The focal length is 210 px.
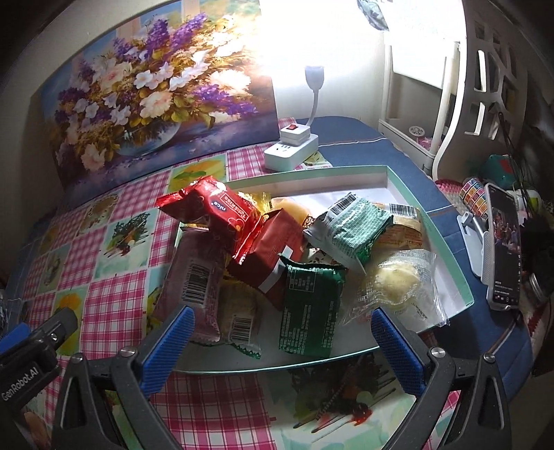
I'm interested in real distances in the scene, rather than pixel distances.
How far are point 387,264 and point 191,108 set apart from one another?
0.426 metres

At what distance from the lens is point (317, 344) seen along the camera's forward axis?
0.478 feet

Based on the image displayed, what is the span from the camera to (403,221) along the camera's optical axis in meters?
0.195

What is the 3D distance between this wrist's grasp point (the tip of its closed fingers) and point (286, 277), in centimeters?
3.9

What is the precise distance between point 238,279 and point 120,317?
0.547 feet

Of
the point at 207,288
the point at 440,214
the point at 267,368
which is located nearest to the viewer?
the point at 267,368

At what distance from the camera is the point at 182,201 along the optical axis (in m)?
0.146

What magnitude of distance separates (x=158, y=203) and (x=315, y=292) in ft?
0.454

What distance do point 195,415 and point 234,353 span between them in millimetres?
74

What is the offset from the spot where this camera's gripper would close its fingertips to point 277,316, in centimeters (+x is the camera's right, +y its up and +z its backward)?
(-0.4, -2.8, -5.0)

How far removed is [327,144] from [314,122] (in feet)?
0.448

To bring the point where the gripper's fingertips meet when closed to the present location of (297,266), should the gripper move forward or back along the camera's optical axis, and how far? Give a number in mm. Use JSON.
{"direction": "forward", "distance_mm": 28}

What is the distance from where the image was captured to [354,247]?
0.534 ft

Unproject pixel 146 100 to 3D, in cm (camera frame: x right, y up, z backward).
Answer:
(-27.1, 29.1, -29.4)

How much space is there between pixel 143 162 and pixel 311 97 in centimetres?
43.6

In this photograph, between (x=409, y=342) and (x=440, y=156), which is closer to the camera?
(x=409, y=342)

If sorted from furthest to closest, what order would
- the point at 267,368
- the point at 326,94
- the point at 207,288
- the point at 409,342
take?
the point at 326,94, the point at 207,288, the point at 267,368, the point at 409,342

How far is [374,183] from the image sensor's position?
292mm

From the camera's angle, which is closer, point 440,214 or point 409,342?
point 409,342

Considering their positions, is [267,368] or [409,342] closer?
[409,342]

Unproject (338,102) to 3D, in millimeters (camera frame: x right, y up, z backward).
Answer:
(156, 382, -470)

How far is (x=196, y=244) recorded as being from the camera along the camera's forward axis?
6.75 inches

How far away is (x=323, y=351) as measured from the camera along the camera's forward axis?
144mm

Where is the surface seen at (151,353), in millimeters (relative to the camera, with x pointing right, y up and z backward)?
(-51, -43, -64)

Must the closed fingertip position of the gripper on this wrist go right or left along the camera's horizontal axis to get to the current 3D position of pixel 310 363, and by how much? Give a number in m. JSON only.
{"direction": "right", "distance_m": 0.020}

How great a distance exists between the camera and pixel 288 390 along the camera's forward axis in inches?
5.72

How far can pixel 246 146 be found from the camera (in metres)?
0.405
